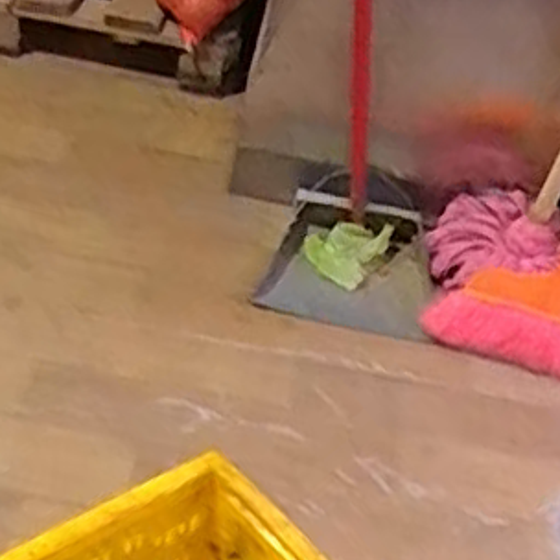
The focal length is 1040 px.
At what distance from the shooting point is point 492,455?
4.610 ft

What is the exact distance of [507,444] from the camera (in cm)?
142.3

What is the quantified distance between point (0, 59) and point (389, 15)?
3.931 ft

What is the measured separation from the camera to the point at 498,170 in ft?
5.876

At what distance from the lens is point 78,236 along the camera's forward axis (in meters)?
1.782

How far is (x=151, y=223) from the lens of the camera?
1.821 metres

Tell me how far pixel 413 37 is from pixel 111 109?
768 millimetres

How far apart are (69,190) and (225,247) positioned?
0.348 metres

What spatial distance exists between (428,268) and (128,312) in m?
0.490

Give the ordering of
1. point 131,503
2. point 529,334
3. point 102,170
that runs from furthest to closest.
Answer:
point 102,170
point 529,334
point 131,503

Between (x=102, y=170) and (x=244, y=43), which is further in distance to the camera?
(x=244, y=43)

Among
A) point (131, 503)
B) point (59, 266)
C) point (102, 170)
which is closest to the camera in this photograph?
point (131, 503)

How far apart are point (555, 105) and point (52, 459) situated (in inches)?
38.24

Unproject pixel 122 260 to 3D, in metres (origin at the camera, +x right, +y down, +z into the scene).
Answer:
(-0.263, -0.032, 1.733)

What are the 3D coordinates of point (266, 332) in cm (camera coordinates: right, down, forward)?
(-2.1, 7.9, 157.2)

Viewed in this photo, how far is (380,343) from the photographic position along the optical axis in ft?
5.124

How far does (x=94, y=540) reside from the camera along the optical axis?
2.130 ft

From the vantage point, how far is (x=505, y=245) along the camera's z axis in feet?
5.499

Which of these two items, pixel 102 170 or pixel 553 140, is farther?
pixel 102 170

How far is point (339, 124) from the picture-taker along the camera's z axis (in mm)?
1815

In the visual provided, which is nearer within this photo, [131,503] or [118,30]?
[131,503]

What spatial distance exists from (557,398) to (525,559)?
0.289 meters

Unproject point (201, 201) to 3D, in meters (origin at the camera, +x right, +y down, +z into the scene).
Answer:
(-0.141, -0.140, 1.869)
